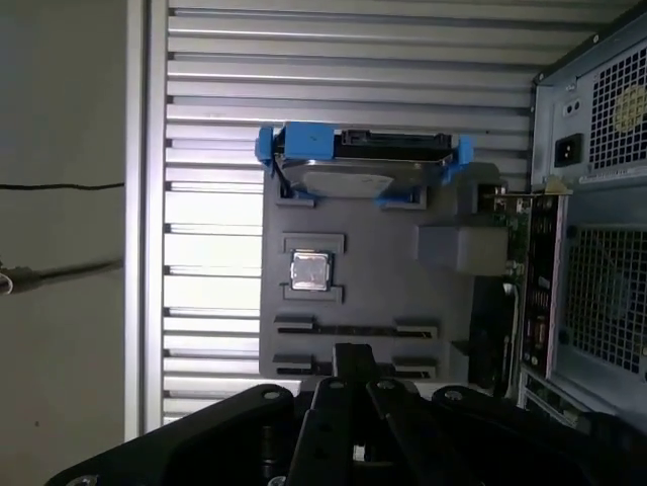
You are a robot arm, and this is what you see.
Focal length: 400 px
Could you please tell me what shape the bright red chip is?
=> It's square, but silver, not red.
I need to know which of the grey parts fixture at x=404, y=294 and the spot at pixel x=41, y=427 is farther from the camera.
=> The spot at pixel x=41, y=427.
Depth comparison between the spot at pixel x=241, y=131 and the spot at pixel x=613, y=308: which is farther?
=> The spot at pixel x=241, y=131.
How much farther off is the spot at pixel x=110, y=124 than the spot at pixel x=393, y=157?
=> 93.9 centimetres.
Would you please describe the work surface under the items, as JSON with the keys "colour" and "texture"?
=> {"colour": "silver", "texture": "ribbed"}
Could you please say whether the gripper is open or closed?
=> The gripper appears to be closed.
